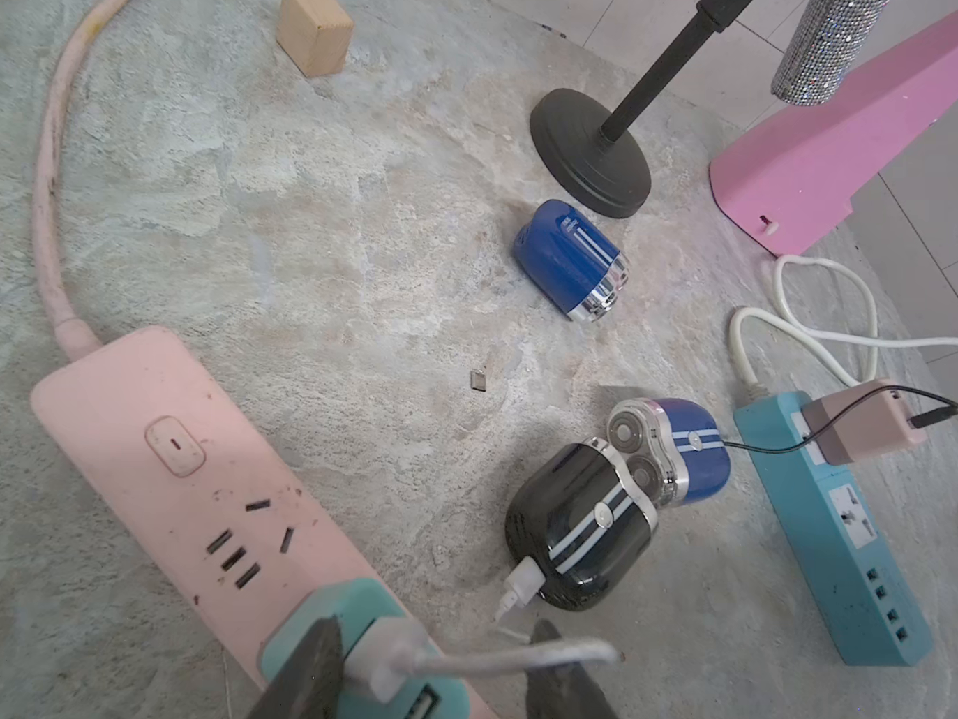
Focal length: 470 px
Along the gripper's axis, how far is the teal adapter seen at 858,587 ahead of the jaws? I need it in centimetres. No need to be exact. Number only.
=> 13
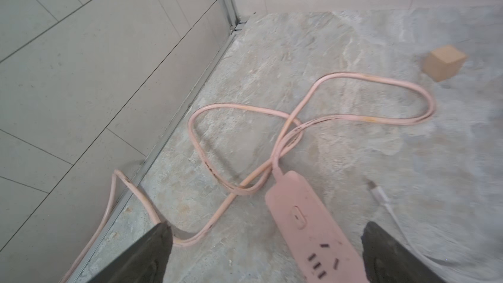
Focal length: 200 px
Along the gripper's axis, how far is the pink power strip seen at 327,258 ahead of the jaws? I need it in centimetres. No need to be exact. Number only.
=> 4
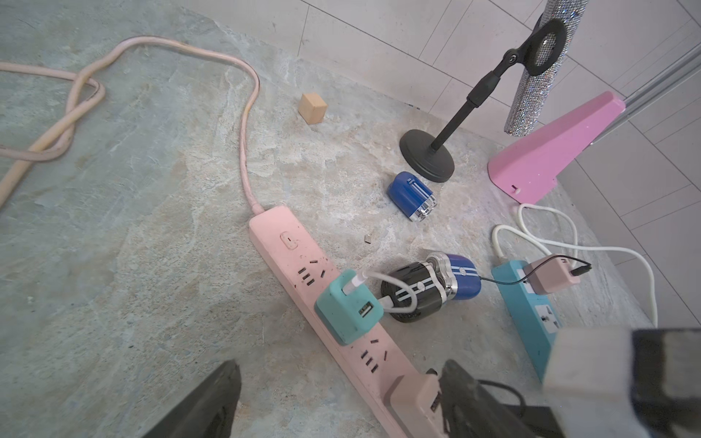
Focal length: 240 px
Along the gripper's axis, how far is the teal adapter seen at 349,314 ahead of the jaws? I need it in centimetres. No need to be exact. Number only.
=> 8
